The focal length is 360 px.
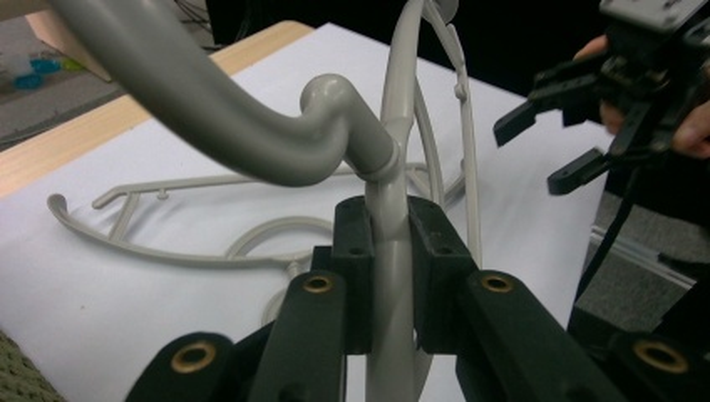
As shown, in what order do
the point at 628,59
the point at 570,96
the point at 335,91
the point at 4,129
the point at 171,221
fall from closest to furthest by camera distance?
the point at 335,91
the point at 628,59
the point at 570,96
the point at 171,221
the point at 4,129

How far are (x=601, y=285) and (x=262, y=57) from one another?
1.09 meters

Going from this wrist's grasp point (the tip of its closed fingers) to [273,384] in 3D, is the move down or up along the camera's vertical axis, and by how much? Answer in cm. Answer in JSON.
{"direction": "down", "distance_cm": 1.7}

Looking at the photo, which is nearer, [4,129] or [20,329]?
[20,329]

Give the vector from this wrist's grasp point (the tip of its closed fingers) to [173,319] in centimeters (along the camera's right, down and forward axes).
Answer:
(-15.4, 8.7, 17.4)

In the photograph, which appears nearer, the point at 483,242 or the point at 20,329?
the point at 20,329

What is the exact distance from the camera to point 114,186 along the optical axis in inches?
14.52

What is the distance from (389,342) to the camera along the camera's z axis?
8.3cm

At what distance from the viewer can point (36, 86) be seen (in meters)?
1.51

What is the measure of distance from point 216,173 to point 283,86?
0.18 meters

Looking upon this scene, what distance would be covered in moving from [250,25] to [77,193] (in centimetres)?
128.5

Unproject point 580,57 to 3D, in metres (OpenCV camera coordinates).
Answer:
(0.189, -0.120, 0.302)

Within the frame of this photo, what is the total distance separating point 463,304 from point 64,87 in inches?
77.58

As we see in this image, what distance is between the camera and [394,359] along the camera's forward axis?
0.268ft

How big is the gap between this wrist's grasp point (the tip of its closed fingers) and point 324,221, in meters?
0.25

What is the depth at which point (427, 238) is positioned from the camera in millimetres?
83

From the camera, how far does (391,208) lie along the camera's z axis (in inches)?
3.75

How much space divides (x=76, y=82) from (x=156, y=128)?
1527mm

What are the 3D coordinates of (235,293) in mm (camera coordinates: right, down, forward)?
(-101, 79, 307)

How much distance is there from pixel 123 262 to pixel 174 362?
0.32 meters

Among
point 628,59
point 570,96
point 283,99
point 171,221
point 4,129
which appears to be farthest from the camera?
point 4,129

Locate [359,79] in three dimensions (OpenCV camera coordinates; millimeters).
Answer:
(6, -180, 539)

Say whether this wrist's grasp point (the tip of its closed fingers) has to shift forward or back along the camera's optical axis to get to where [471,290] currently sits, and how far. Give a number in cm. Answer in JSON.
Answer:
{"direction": "back", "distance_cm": 4.5}

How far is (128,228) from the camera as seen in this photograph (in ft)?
1.11

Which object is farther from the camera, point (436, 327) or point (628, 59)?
point (628, 59)

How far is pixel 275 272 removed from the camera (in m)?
0.33

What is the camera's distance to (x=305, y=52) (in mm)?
575
